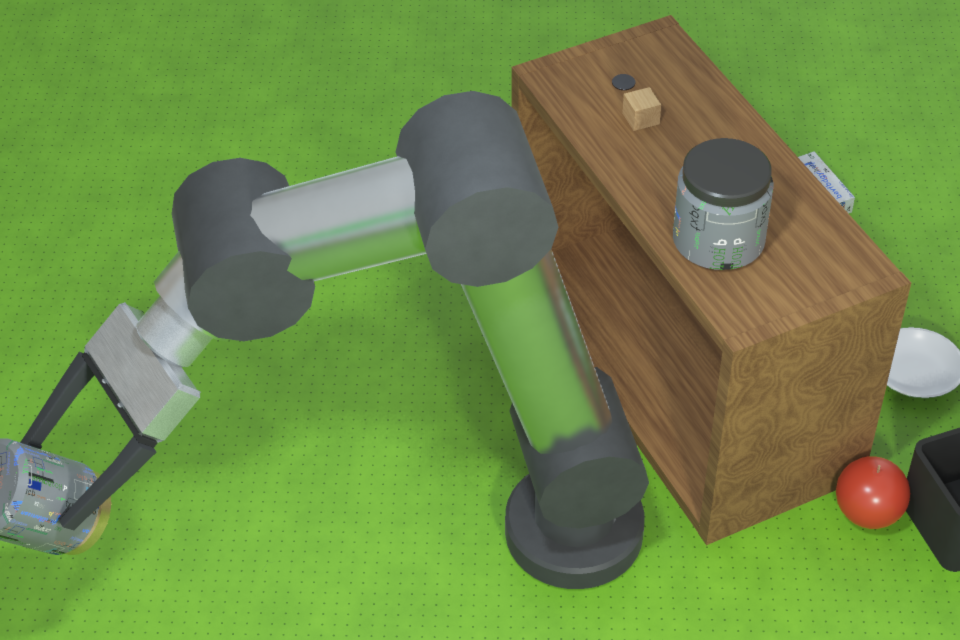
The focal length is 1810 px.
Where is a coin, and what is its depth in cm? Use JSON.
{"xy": [623, 82], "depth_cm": 187.8}
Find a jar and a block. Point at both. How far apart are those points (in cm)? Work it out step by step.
Jar: pixel (44, 500), depth ~ 157.1 cm
Block: pixel (641, 109), depth ~ 181.1 cm
Gap in the image plane ~ 65.4 cm
Depth gap = 181.1 - 157.1 = 24.0 cm
Total distance = sqrt(gap in the image plane**2 + depth gap**2) = sqrt(65.4**2 + 24.0**2) = 69.7 cm
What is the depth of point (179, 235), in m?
1.557
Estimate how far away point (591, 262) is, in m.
2.100
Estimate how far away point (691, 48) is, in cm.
191.7
